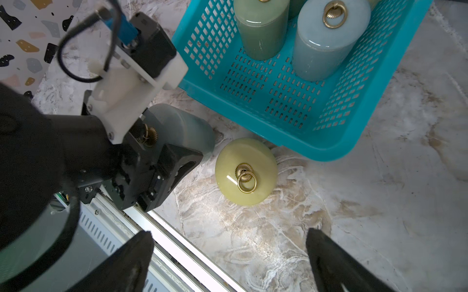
Q1. If this photo were mirrored horizontally, on which side of the gripper would the canister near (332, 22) appear, right or left?
A1. left

Q2. Suppose a hand presses on the camera-view right side of the canister and shoves it sideways; will the canister go away from the gripper or toward the gripper?
A2. toward the gripper

